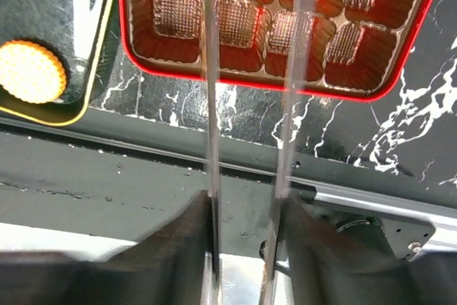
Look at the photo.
[INFO] the red gridded tin at [279, 20] left-right offset relative to the gripper (inches; use signs: + is right): 1.0
[INFO] fingertip advance needed to reach the red gridded tin at [279, 20] (inches): 5.9
